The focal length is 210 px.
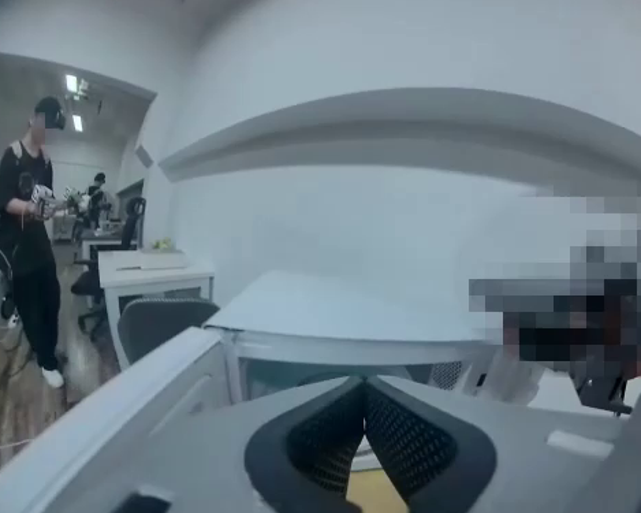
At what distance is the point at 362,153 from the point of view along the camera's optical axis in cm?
66.7

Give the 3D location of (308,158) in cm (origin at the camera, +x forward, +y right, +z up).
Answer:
(80.4, -5.8, 39.3)

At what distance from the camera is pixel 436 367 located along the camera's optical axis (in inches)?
10.88

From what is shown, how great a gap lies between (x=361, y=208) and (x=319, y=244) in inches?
8.06

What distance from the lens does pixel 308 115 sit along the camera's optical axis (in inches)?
27.08

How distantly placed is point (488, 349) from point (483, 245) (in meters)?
0.38

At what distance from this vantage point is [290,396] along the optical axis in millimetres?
79

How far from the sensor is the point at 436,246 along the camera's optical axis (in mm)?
532

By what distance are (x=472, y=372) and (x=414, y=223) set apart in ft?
1.50

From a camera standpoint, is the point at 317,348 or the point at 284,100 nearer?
the point at 317,348

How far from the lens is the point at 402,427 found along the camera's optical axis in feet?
0.20

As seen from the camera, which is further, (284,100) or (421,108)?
(284,100)

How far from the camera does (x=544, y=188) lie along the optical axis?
0.35 meters

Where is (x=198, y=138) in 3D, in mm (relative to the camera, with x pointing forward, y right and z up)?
(1066, -709, 668)

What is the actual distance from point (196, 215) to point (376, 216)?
128.2 cm

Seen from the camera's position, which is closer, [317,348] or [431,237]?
[317,348]

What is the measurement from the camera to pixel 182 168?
5.231 ft

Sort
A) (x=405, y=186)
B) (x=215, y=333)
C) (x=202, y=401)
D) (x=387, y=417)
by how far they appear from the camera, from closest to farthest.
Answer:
1. (x=387, y=417)
2. (x=202, y=401)
3. (x=215, y=333)
4. (x=405, y=186)

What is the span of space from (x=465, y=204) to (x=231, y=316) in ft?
1.99

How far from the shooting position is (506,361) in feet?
0.60

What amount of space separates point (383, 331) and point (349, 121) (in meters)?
0.73

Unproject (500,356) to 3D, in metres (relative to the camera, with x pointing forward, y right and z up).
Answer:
(0.190, 0.237, -0.133)

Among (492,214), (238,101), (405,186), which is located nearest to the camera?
(492,214)
